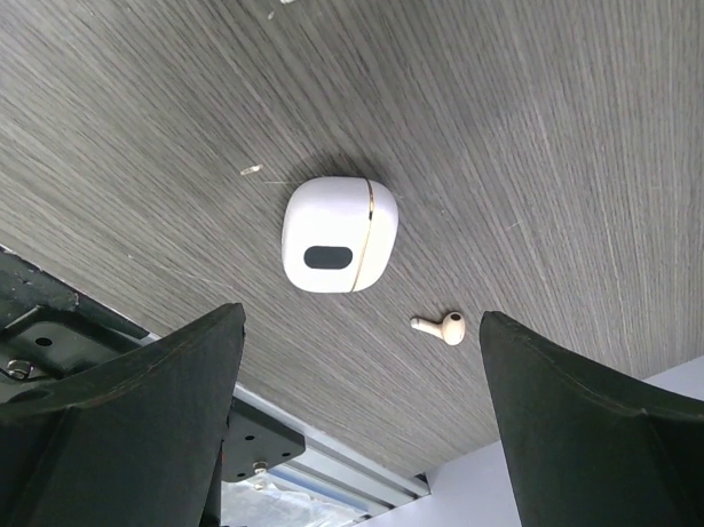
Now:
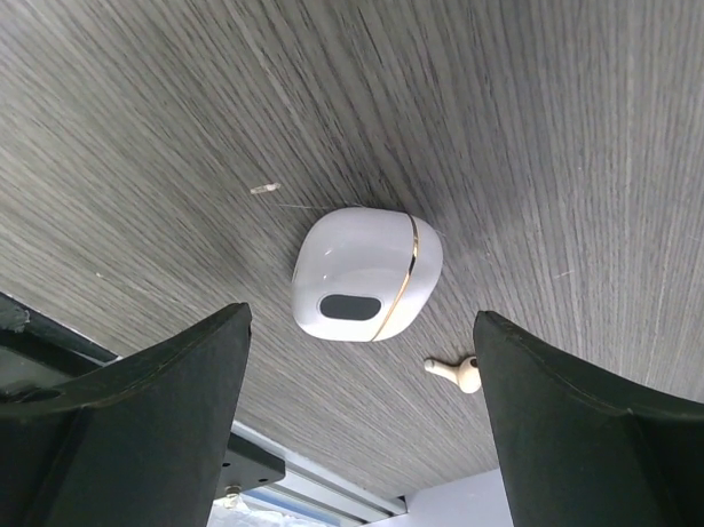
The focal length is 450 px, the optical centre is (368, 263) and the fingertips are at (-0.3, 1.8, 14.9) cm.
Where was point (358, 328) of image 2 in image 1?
[338, 277]
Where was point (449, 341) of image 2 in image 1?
[428, 298]
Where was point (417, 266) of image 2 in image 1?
[375, 218]
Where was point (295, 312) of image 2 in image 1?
[287, 270]
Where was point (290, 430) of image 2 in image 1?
[303, 401]
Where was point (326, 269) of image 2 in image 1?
[304, 226]
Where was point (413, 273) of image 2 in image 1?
[373, 224]
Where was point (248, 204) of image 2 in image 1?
[240, 184]
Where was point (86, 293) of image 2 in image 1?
[121, 274]
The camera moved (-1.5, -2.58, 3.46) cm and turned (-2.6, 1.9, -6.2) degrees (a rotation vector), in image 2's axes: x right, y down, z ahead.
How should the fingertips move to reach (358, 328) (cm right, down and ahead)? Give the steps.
Match in image 1: (338, 277)
Lens distortion: small
Corrected for the turn = (338, 277) rotated by (2.6, -1.9, 6.2) degrees = (323, 252)
Disparity in y = 252 - 328 = -76 px
Pixels from centre = 252 - 263 = -11 px
Depth = (focal length * move down - pixels from centre * move ahead) / disparity = (450 * (-2.58) - (-11) * 3.46) / (-76) = (-1161 - (-38.06)) / (-76) = -1122.94 / (-76) = 14.8 cm
Right of the camera = (x - centre x) * depth / focal length = (358 - 368) * 14.8 / 450 = -0.3 cm
Down from the camera = (y - centre y) * depth / focal length = (328 - 263) * 14.8 / 450 = 2.1 cm
From the fingertips = (right, down, depth) - fingertips = (-0.3, 2.1, 14.8) - (-0.3, 1.8, 14.9) = (0.0, 0.3, -0.1) cm
If I closed now, would that point be between the fingertips? yes
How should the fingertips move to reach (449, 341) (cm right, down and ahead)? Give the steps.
Match in image 1: (428, 298)
Lens distortion: small
Corrected for the turn = (428, 298) rotated by (2.6, -1.9, 6.2) degrees = (410, 283)
Disparity in y = 283 - 341 = -58 px
Pixels from centre = 283 - 263 = 20 px
Depth = (focal length * move down - pixels from centre * move ahead) / disparity = (450 * (-2.58) - 20 * 3.46) / (-58) = (-1161 - 69.2) / (-58) = -1230.2 / (-58) = 21.2 cm
Right of the camera = (x - centre x) * depth / focal length = (449 - 368) * 21.2 / 450 = 3.8 cm
Down from the camera = (y - centre y) * depth / focal length = (341 - 263) * 21.2 / 450 = 3.7 cm
From the fingertips = (right, down, depth) - fingertips = (3.8, 3.7, 21.2) - (-0.3, 1.8, 14.9) = (4.1, 1.9, 6.3) cm
If I closed now, would that point be between the fingertips? no
